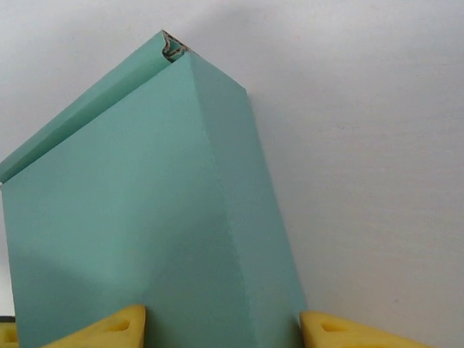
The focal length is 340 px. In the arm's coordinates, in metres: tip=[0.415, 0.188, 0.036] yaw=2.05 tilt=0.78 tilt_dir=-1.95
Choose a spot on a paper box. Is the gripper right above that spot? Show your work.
Paper box: pixel (137, 210)
Where the gripper would land: (227, 328)
Offset right in the image ~ -0.017 m
Offset up in the image ~ 0.032 m
Image right, in the arm's axes = (cos(yaw), sin(yaw)) = (cos(2.05), sin(2.05)) = (-0.461, 0.887)
Image up, in the arm's axes = (-sin(yaw), cos(yaw)) = (-0.887, -0.461)
Move = offset right * image right + offset up * image up = -0.017 * (-0.461, 0.887) + 0.032 * (-0.887, -0.461) = (-0.021, -0.030) m
Target = tip + move = (0.415, 0.188) + (-0.021, -0.030) = (0.394, 0.158) m
Distance to move = sqrt((-0.021)**2 + (-0.030)**2) = 0.037 m
Lined up (within 0.02 m)? 0.037 >= 0.02, so no
